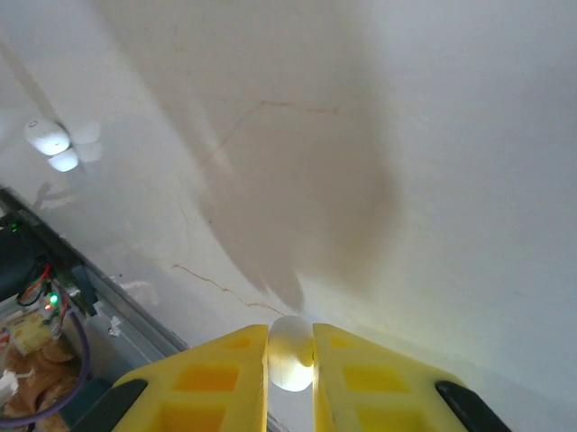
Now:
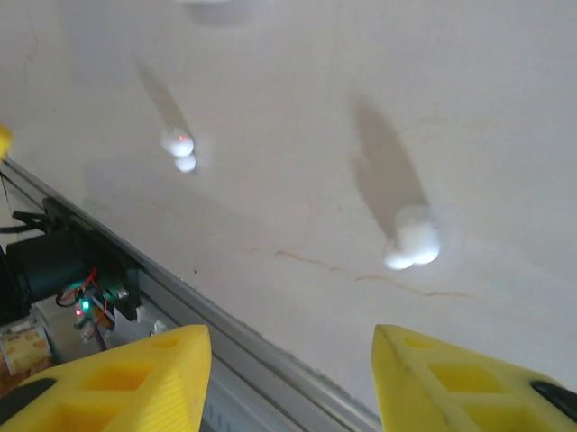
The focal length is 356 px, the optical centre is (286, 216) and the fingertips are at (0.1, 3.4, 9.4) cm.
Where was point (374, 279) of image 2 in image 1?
[264, 308]
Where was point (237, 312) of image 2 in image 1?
[164, 320]
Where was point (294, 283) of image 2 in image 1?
[197, 299]
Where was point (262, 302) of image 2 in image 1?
[180, 314]
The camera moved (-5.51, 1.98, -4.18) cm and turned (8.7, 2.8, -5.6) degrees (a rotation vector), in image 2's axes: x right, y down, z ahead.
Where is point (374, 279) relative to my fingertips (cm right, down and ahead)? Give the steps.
Match in image 1: (264, 308)
Lens distortion: small
Without the rotation = (264, 308) rotated by (-8.7, -2.8, 5.6) degrees = (233, 365)
Shift in x = 233 − 374 = -141 px
Pixels from centre = 233 − 286 = -53 px
Depth = (focal length × move right − pixels from centre × move ahead) / shift = (356 × (-5.51) − (-53) × (-4.18)) / (-141) = (-1961.56 − 221.54) / (-141) = -2183.1 / (-141) = 15.5 cm
Right of the camera = (x − centre x) × depth / focal length = (374 − 286) × 15.5 / 356 = 3.8 cm
Down from the camera = (y − centre y) × depth / focal length = (279 − 216) × 15.5 / 356 = 2.7 cm
From the fingertips = (right, down, depth) − fingertips = (3.8, 2.7, 15.5) − (0.1, 3.4, 9.4) = (3.7, -0.7, 6.1) cm
Between the fingers? no
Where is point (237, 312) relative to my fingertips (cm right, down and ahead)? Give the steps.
Match in image 1: (164, 320)
Lens distortion: small
Without the rotation = (164, 320) rotated by (-8.7, -2.8, 5.6) degrees = (123, 370)
Shift in x = 123 − 237 = -114 px
Pixels from centre = 123 − 286 = -163 px
Depth = (focal length × move right − pixels from centre × move ahead) / shift = (356 × (-5.51) − (-163) × (-4.18)) / (-114) = (-1961.56 − 681.34) / (-114) = -2642.9 / (-114) = 23.2 cm
Right of the camera = (x − centre x) × depth / focal length = (237 − 286) × 23.2 / 356 = -3.2 cm
Down from the camera = (y − centre y) × depth / focal length = (312 − 216) × 23.2 / 356 = 6.3 cm
From the fingertips = (right, down, depth) − fingertips = (-3.2, 6.3, 23.2) − (0.1, 3.4, 9.4) = (-3.3, 2.9, 13.8) cm
Between the fingers? no
